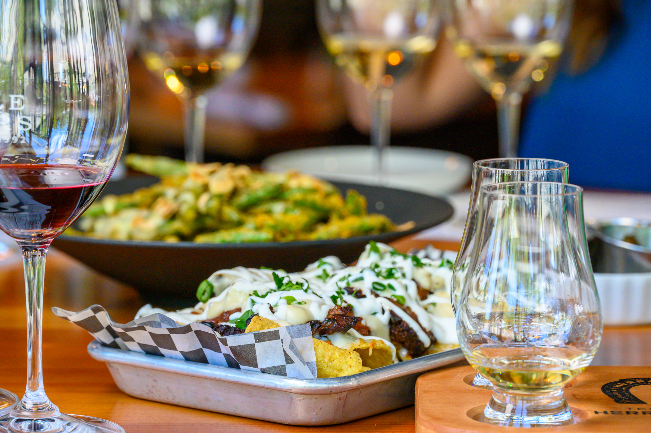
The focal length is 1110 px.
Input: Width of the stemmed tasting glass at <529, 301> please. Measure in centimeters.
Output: About 6.5cm.
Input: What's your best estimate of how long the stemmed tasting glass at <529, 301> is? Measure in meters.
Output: I'd say 0.117m.
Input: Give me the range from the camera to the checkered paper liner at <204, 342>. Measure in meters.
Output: About 0.571m from the camera.
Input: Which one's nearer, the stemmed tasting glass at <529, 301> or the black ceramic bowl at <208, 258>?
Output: The stemmed tasting glass, it seems.
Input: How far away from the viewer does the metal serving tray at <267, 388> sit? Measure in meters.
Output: It's 0.559m away.
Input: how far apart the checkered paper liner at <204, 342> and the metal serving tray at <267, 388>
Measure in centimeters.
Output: Looks like 4.1cm.
